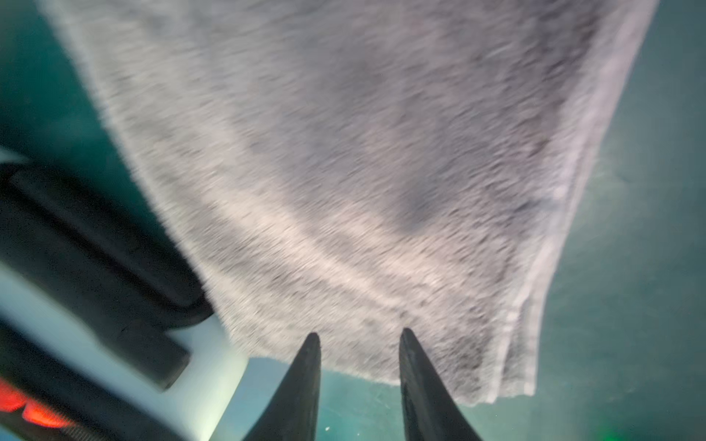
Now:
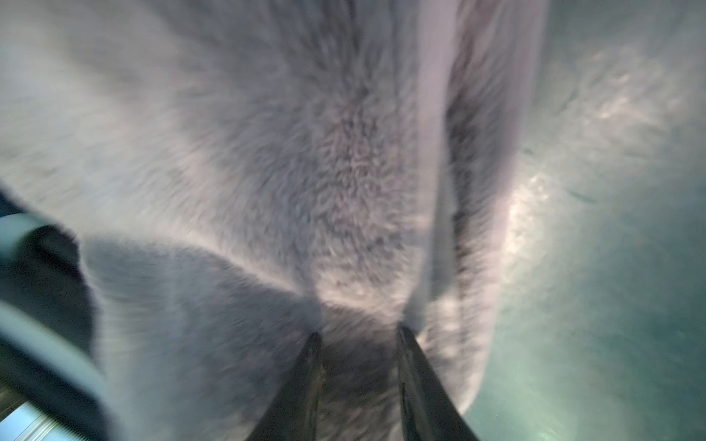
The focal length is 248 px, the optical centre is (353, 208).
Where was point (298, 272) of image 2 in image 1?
[406, 214]
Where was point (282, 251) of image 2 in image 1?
[396, 193]
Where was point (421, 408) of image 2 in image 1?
on the gripper
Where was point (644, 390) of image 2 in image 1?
[632, 345]
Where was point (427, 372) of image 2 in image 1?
on the gripper
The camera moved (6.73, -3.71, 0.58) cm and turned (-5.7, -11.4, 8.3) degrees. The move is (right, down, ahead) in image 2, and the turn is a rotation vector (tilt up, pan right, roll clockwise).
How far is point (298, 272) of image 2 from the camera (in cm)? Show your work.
Same point in image 1: (406, 214)
Lens distortion: small
Without the rotation = (406, 214) rotated by (5.7, 11.4, -8.3) degrees = (459, 177)
Parallax in x = 459 - 298 = 161 px
Pixels from centre = 459 - 353 = 106 px
Depth = (focal length * move right - pixels from centre * move ahead) / parallax = (248 * 6.73 - 106 * 0.58) / 161 = (1669.04 - 61.48) / 161 = 1607.56 / 161 = 10.0 cm
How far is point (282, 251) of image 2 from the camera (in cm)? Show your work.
Same point in image 1: (396, 193)
Lens distortion: small
Without the rotation = (396, 193) rotated by (5.7, 11.4, -8.3) degrees = (445, 156)
Parallax in x = 445 - 282 = 163 px
Pixels from centre = 445 - 353 = 92 px
Depth = (focal length * move right - pixels from centre * move ahead) / parallax = (248 * 6.73 - 92 * 0.58) / 163 = (1669.04 - 53.36) / 163 = 1615.68 / 163 = 9.9 cm
